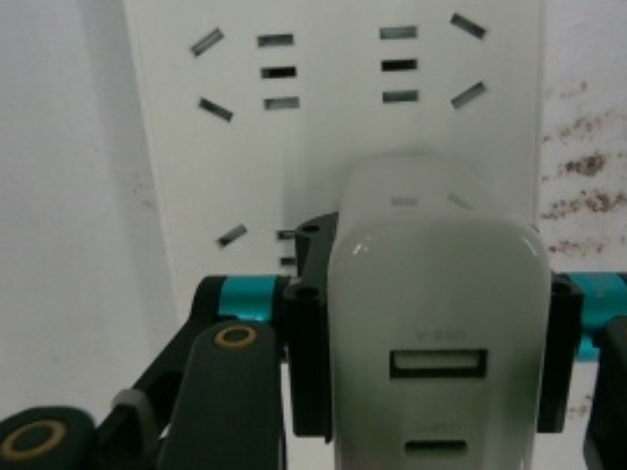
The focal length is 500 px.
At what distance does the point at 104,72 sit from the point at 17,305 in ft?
0.26

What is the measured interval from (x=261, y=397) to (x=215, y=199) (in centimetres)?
6.3

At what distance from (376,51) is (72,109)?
8.9 cm

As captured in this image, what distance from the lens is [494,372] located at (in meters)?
0.07

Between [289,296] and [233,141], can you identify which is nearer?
[289,296]

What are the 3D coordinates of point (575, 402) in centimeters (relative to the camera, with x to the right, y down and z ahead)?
(8.3, 5.3, 15.2)

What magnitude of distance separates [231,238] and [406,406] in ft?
0.20

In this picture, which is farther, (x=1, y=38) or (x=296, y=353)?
(x=1, y=38)

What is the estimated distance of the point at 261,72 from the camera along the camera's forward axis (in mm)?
106

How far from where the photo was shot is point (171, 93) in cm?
11.0

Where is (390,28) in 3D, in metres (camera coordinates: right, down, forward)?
(0.016, -0.042, 0.100)

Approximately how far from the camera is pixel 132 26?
0.349 feet

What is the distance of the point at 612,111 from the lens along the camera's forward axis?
4.95 inches

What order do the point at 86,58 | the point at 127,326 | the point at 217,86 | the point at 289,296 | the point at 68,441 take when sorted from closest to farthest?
the point at 68,441
the point at 289,296
the point at 217,86
the point at 86,58
the point at 127,326

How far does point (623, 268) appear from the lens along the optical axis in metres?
0.14

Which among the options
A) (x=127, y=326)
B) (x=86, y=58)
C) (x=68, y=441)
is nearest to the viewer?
(x=68, y=441)

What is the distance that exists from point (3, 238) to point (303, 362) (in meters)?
0.12

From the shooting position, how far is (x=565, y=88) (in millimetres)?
125

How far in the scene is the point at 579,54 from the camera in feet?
0.40

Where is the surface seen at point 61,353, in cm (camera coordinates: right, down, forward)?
(-8.0, 3.8, 16.7)

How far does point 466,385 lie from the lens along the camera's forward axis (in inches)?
2.82

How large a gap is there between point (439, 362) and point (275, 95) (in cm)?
6.5

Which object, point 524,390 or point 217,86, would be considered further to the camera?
point 217,86
